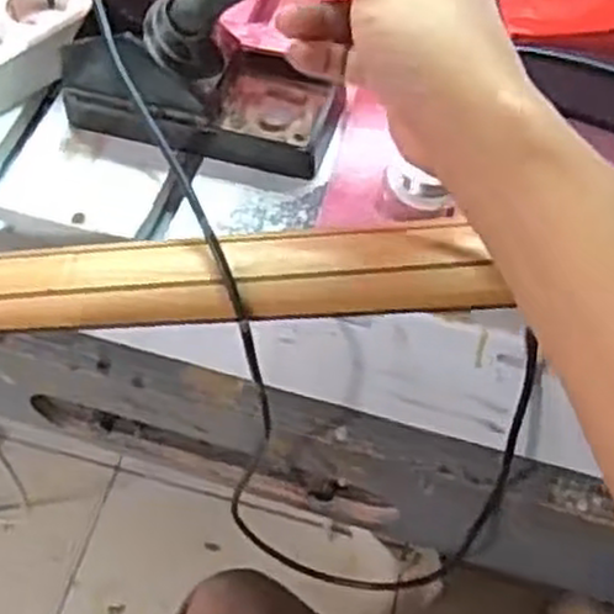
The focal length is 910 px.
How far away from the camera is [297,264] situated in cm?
43.7

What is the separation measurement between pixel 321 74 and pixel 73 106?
6.98 inches

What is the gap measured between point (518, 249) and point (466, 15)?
8.9 cm

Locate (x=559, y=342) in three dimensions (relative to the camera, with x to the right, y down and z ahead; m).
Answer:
(0.091, 0.011, 0.337)

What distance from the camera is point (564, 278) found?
324 millimetres

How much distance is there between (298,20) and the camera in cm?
39.3

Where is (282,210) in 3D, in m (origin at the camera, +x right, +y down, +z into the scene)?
(-0.013, -0.054, 0.492)

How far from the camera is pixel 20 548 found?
1225 mm

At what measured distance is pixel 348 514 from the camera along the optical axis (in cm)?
70.1

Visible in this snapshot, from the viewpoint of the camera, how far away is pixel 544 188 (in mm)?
323

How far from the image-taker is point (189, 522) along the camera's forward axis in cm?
123.7

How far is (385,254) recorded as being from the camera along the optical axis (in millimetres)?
439

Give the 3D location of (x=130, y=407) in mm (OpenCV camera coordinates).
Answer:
(-122, 66, 635)

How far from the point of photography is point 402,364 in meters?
0.51

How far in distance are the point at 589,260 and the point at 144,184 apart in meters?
0.27
